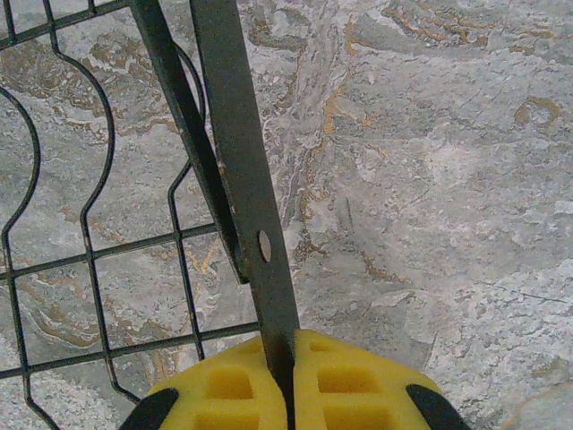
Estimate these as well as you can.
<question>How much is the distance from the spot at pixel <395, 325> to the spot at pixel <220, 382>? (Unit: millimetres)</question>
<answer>The distance from the spot at pixel <395, 325> to the spot at pixel <220, 382> is 83 millimeters.</answer>
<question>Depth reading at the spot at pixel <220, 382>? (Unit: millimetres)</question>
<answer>Looking through the camera, the spot at pixel <220, 382> is about 70 millimeters away.</answer>
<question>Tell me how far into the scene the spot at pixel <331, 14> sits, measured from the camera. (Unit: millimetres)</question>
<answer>The camera is separated from the spot at pixel <331, 14> by 140 millimeters.</answer>
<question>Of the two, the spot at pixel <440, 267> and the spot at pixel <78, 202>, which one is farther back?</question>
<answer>Given the spot at pixel <440, 267> and the spot at pixel <78, 202>, the farther one from the lens is the spot at pixel <78, 202>.</answer>
